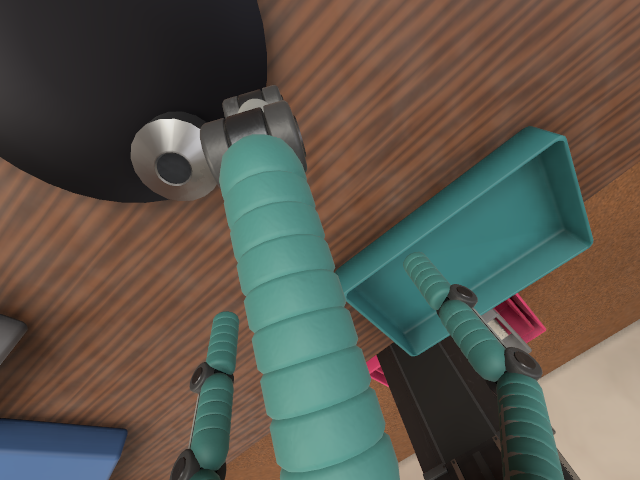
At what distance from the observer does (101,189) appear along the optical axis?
0.948 feet

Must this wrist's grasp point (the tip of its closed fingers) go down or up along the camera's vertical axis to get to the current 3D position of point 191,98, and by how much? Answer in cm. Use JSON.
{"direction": "up", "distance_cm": 12.2}

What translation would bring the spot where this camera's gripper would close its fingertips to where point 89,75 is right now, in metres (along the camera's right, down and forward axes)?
(-0.170, -0.130, 0.061)

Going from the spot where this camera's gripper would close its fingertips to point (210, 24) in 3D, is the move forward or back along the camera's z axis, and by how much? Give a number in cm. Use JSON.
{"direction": "forward", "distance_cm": 5.8}

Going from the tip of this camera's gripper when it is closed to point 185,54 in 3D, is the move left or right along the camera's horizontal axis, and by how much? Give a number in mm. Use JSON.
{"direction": "left", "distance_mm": 97}

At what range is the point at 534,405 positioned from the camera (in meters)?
0.108

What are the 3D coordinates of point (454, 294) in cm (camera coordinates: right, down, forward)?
(6.9, 2.8, 15.8)

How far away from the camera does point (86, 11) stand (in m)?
0.217

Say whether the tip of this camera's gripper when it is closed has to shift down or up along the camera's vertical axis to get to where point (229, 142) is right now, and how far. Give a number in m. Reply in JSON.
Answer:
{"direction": "up", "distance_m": 0.021}

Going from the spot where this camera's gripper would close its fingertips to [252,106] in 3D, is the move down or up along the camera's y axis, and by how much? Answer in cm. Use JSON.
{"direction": "up", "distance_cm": 3.6}

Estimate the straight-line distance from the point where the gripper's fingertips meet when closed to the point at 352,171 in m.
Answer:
0.198

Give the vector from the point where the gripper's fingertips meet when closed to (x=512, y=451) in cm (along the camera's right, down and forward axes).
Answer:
(6.8, 6.3, -8.0)

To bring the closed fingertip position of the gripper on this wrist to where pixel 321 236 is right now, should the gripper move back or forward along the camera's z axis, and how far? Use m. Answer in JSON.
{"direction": "back", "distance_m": 0.124}

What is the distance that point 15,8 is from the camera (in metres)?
0.210

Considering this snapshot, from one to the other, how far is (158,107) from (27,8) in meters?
0.094

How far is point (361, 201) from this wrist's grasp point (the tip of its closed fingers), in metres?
0.212

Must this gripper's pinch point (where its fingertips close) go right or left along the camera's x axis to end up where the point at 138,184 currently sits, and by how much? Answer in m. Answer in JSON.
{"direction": "left", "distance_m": 0.163}

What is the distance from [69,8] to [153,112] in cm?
7.8

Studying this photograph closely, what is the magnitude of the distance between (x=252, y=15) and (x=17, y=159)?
23.5 centimetres

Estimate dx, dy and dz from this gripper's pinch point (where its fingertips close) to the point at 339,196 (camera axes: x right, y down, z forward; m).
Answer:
(0.031, -0.054, 0.189)
